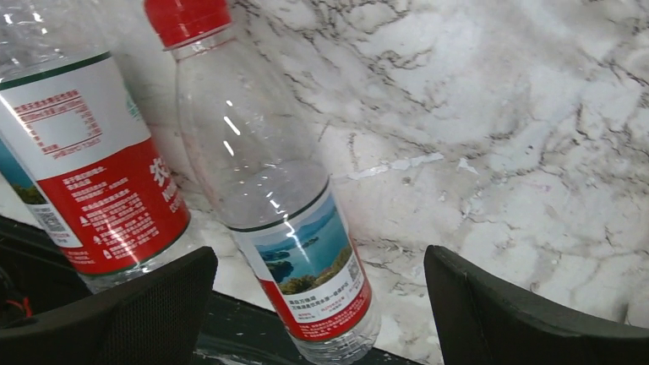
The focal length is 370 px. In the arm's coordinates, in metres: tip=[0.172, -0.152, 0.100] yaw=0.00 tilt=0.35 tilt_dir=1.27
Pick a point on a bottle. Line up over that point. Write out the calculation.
Bottle: pixel (63, 138)
Spot straight below the gripper: (313, 207)
Offset right in the picture ≈ -0.100 m
Offset up in the picture ≈ 0.041 m
Picture right, in the arm's axes = (cos(yaw), sin(yaw)) = (cos(0.00), sin(0.00)) = (1.000, 0.000)
Picture up, in the arm's axes = (-sin(yaw), cos(yaw)) = (0.000, 1.000)
Move = offset right · picture right + offset up · picture up = -0.100 · (1.000, 0.000) + 0.041 · (0.000, 1.000) = (-0.100, 0.041) m
New position = tip + move = (0.172, -0.152) + (-0.100, 0.041) = (0.072, -0.111) m
Length of the move = √((-0.100)² + 0.041²) = 0.108 m
Lined up to begin with (within 0.02 m)? 0.108 ≥ 0.02, so no
